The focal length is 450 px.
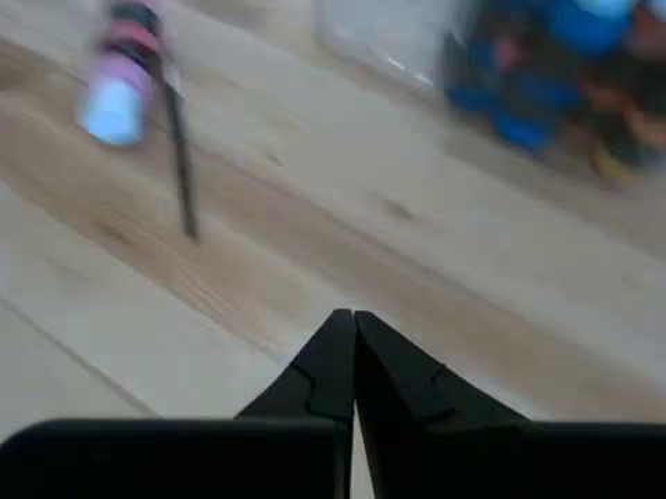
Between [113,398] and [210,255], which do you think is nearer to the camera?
[113,398]

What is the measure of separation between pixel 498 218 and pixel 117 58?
8.60 inches

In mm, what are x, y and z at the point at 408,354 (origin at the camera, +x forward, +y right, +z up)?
(80, 13, -19)

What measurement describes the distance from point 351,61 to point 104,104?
0.506ft

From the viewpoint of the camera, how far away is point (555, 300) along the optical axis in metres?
0.219

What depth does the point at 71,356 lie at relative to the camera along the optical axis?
0.184 metres

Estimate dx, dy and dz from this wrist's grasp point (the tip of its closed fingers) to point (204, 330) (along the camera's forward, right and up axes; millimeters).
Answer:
(86, -62, -16)

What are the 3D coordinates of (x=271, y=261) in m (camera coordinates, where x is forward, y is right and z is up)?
(0.215, -0.030, -0.006)

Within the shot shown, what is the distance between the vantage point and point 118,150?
0.241m

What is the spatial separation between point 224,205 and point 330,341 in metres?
0.159

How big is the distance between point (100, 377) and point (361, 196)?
0.491 feet

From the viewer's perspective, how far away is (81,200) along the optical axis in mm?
223

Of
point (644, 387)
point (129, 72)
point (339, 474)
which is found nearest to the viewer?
point (339, 474)

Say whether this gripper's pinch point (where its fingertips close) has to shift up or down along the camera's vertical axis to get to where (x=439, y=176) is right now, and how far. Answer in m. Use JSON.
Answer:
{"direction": "up", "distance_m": 0.059}

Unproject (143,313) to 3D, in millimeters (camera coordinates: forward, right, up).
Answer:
(196, -84, -29)

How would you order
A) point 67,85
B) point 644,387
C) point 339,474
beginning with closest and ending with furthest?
point 339,474, point 644,387, point 67,85

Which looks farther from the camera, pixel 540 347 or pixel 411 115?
pixel 411 115

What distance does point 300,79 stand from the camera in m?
0.282

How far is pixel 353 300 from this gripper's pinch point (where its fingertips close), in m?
0.100

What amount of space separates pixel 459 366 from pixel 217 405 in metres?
0.104

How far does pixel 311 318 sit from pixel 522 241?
0.116 meters

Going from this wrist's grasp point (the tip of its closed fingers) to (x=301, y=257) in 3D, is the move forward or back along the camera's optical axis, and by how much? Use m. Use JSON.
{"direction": "forward", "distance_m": 0.109}

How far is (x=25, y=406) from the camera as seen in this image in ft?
0.566

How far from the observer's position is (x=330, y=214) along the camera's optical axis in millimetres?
233

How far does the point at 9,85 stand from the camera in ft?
0.849

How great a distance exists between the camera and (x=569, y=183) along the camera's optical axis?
0.257m
